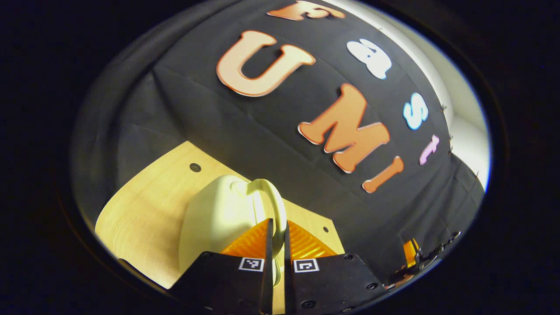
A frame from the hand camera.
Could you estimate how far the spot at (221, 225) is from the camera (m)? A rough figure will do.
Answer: Approximately 0.14 m.
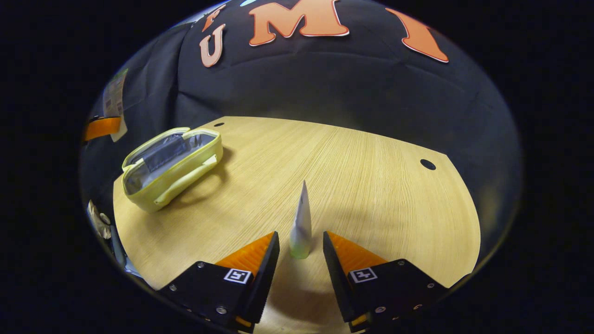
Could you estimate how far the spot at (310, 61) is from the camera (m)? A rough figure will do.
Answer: Approximately 0.34 m.
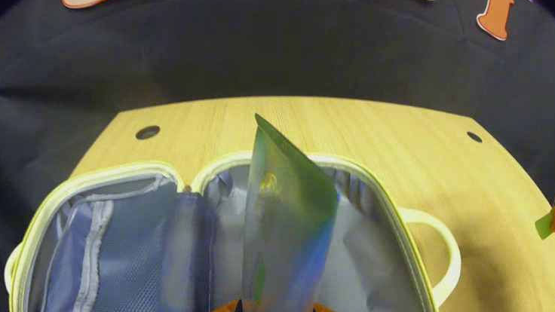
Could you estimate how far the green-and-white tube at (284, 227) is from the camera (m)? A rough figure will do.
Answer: Approximately 0.08 m.
